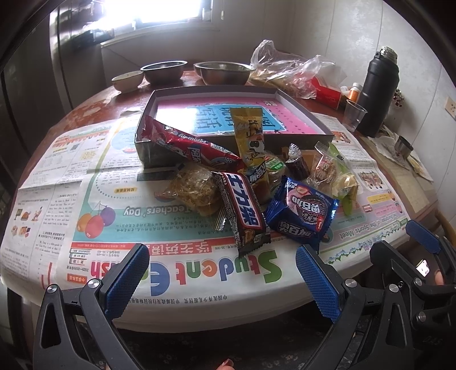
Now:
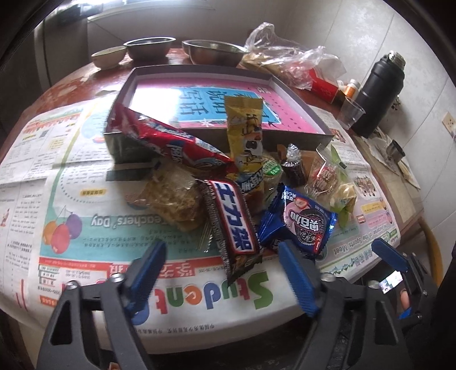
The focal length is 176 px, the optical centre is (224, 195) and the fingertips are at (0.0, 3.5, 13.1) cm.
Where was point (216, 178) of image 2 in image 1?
[228, 171]
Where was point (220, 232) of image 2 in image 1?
[231, 211]
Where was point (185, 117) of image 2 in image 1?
[201, 130]
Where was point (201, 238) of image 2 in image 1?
[217, 219]
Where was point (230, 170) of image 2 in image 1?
[239, 167]
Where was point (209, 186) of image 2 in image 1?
[222, 176]
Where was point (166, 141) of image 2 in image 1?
[187, 145]
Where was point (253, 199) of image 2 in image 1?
[260, 188]
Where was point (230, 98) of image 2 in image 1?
[234, 109]
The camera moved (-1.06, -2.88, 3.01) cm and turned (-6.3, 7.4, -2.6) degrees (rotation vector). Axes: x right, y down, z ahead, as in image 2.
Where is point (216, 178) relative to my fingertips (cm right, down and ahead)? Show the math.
Match in image 1: (228, 171)
Lens distortion: small
With the camera's turn undone = (228, 171) rotated by (6.3, -7.4, 2.6) degrees = (207, 150)
Disparity in y = 150 - 178 = -28 px
Pixels from centre = 150 - 195 = -45 px
Depth = (focal length * move down - pixels from centre * move ahead) / disparity = (176 * (-2.88) - (-45) * 3.01) / (-28) = (-506.88 - (-135.45)) / (-28) = -371.43 / (-28) = 13.3 cm
Right of the camera = (x - centre x) * depth / focal length = (216 - 224) * 13.3 / 176 = -0.6 cm
Down from the camera = (y - centre y) * depth / focal length = (178 - 195) * 13.3 / 176 = -1.3 cm
From the fingertips = (right, down, depth) - fingertips = (-0.6, -1.3, 13.3) - (0.0, 3.5, 13.1) = (-0.6, -4.8, 0.2) cm
Is that point where the fingertips would close? no
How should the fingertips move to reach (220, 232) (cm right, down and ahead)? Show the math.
Match in image 1: (231, 211)
Lens distortion: small
With the camera's turn undone = (231, 211) rotated by (6.3, -7.4, 2.6) degrees = (208, 191)
Disparity in y = 191 - 232 = -41 px
Pixels from centre = 191 - 195 = -4 px
Depth = (focal length * move down - pixels from centre * move ahead) / disparity = (176 * (-2.88) - (-4) * 3.01) / (-41) = (-506.88 - (-12.04)) / (-41) = -494.84 / (-41) = 12.1 cm
Right of the camera = (x - centre x) * depth / focal length = (220 - 224) * 12.1 / 176 = -0.3 cm
Down from the camera = (y - centre y) * depth / focal length = (232 - 195) * 12.1 / 176 = 2.5 cm
From the fingertips = (right, down, depth) - fingertips = (-0.3, 2.5, 12.1) - (0.0, 3.5, 13.1) = (-0.3, -1.0, -1.0) cm
Is that point where the fingertips would close? maybe
